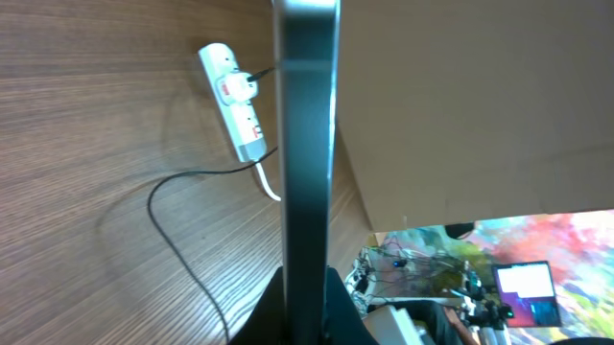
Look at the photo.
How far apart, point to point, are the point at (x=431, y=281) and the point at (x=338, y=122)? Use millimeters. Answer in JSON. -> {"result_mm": 1963}
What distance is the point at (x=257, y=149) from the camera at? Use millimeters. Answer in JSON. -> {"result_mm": 559}
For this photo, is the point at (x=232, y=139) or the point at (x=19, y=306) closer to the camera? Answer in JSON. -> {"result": "point at (x=19, y=306)"}
